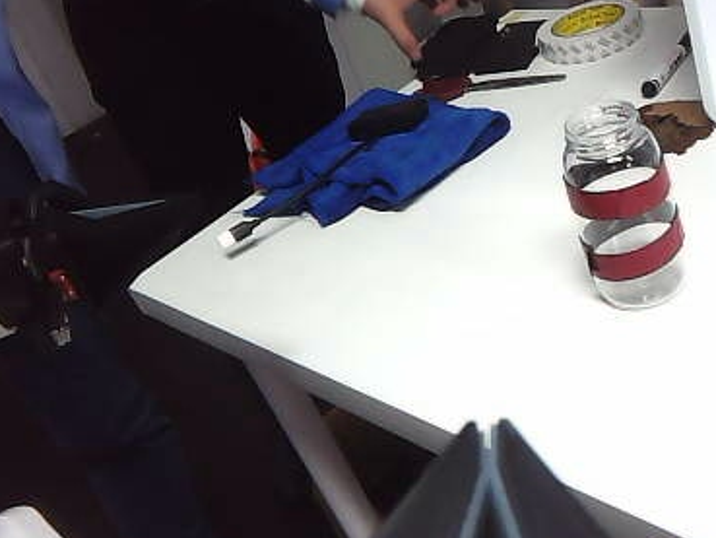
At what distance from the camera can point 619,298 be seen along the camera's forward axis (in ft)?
1.808

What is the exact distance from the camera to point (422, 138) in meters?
0.866

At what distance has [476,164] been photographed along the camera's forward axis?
820 mm

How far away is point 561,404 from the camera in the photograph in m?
0.513

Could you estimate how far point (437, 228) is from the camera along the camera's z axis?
0.747m

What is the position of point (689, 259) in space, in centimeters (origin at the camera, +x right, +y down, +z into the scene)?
(22.3, -0.6, 57.4)

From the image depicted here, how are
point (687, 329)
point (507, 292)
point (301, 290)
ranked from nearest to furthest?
1. point (687, 329)
2. point (507, 292)
3. point (301, 290)

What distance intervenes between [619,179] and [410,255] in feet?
0.855

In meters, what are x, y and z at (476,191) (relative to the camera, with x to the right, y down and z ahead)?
(0.104, -0.069, 0.774)

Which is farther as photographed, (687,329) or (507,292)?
(507,292)

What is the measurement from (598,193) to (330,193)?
0.381m

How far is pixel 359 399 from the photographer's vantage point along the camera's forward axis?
616mm

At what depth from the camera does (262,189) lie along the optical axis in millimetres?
951

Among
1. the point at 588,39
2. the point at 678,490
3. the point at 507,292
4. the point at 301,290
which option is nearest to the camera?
the point at 678,490

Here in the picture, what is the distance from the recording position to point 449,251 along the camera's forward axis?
70.6cm

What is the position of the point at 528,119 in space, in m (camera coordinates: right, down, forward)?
(0.168, -0.148, 0.855)

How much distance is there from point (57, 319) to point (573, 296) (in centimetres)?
32.0

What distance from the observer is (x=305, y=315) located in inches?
28.23

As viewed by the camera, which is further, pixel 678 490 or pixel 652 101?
pixel 652 101

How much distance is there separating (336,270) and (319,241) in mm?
66

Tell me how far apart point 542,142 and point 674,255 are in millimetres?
301

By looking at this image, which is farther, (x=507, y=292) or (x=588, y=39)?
(x=588, y=39)

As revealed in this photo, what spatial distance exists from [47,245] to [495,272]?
1.033ft
